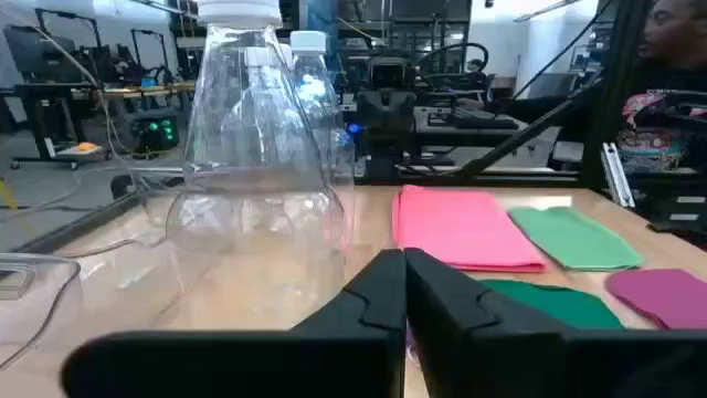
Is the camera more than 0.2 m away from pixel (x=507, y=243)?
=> Yes.
